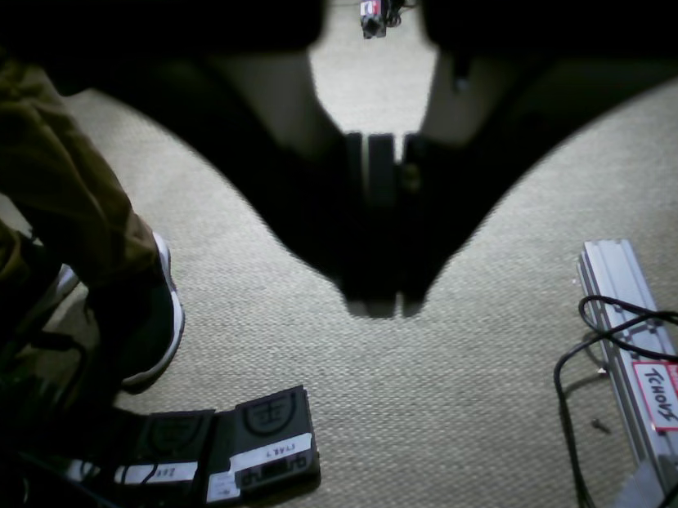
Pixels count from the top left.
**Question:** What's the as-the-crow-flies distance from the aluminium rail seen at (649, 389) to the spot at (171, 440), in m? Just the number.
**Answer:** 0.527

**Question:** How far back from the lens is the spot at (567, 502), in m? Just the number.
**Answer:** 0.414

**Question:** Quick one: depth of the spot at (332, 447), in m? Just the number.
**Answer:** 0.496

